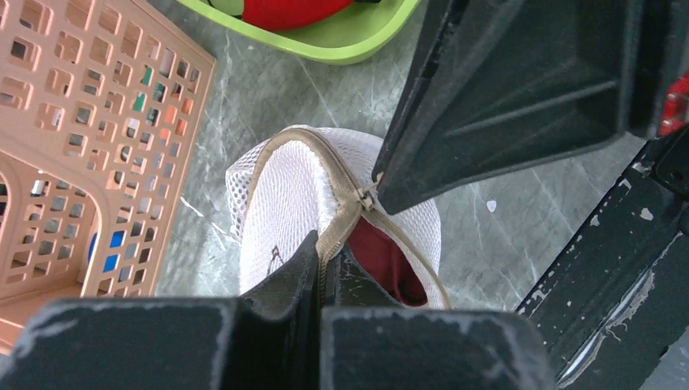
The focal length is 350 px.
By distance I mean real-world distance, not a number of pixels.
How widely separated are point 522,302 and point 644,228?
121 millimetres

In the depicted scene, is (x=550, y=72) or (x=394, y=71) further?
(x=394, y=71)

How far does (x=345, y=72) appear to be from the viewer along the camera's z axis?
33.2 centimetres

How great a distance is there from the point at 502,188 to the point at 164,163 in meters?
0.305

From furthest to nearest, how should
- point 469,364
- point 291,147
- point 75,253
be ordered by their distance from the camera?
point 75,253 → point 291,147 → point 469,364

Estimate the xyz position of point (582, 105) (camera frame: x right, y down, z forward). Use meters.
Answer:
(0.076, -0.029, 0.110)

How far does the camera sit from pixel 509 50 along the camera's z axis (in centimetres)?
9.8

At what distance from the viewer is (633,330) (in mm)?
297

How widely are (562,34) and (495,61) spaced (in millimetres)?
20

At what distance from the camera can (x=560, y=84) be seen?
4.09 inches

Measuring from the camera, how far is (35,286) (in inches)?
12.24

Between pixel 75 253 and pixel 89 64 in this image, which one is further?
pixel 75 253

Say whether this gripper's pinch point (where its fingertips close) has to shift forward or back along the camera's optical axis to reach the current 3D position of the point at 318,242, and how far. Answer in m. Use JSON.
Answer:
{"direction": "back", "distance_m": 0.025}

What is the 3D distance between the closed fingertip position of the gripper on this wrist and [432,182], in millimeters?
50

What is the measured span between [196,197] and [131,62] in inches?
5.55

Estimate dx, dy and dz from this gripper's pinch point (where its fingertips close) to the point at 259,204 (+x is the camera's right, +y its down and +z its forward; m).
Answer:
(-0.044, -0.013, 0.062)

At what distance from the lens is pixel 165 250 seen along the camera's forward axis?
35.0 centimetres

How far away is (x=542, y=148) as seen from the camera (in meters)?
0.116

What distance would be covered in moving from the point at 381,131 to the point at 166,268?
0.252 meters

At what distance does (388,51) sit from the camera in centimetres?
32.7

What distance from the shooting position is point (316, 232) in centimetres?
13.8

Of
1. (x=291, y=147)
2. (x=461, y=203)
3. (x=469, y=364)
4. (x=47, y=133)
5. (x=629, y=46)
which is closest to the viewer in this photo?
(x=469, y=364)

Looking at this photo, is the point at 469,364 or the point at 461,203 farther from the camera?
the point at 461,203

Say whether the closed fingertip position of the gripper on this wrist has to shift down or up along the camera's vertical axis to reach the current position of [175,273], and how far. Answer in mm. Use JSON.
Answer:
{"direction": "down", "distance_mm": 59}

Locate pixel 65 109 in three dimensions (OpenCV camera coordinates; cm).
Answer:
(-16.5, -5.2, 20.6)

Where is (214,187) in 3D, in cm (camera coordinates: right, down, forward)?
(-12.7, -1.0, 34.6)

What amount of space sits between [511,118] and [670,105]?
0.128 feet
